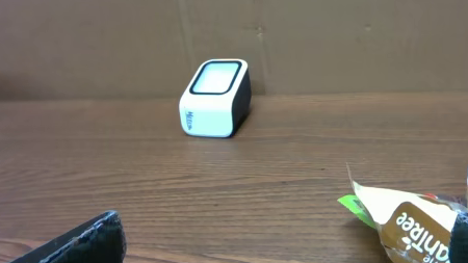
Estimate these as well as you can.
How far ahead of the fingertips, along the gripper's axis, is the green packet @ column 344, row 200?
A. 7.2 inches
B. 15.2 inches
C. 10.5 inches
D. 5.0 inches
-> A
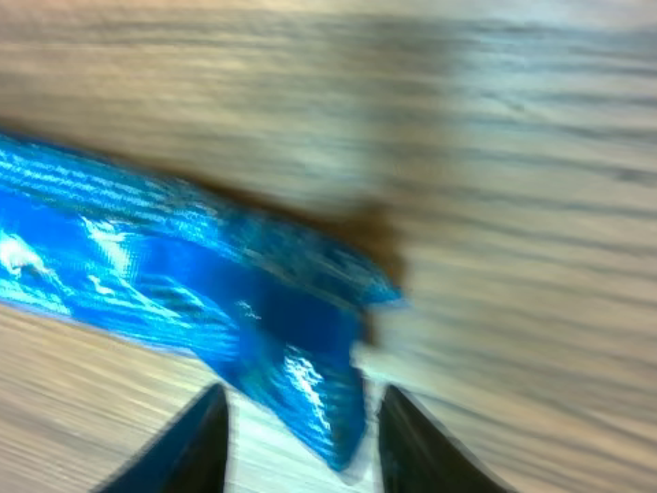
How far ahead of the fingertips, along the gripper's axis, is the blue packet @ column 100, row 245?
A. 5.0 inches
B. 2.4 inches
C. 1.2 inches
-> C
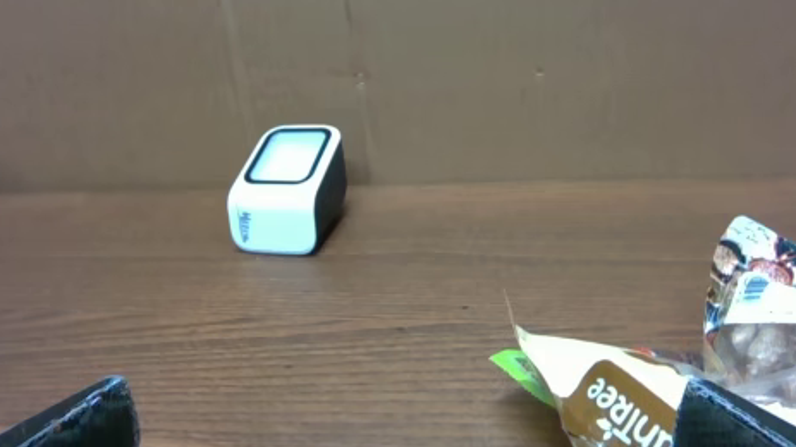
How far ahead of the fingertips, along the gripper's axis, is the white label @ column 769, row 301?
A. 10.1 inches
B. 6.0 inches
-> B
